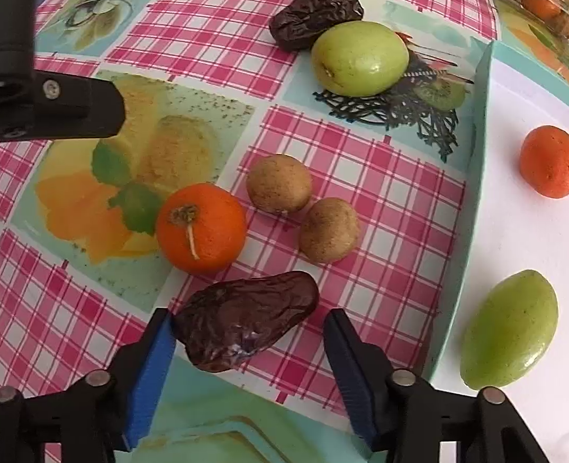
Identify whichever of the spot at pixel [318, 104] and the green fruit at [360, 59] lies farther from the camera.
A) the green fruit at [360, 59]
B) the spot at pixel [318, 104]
B

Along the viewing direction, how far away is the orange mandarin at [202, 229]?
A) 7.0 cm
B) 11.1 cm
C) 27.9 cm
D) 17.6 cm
B

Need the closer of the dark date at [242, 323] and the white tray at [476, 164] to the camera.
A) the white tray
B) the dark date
B

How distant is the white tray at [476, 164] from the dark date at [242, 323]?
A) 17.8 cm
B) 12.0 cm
B

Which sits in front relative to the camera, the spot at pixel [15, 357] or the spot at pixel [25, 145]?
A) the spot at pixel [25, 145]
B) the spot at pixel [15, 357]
B

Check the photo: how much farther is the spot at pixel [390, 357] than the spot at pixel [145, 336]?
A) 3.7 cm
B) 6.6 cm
A

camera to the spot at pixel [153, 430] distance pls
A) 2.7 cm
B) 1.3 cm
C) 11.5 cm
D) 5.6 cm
C

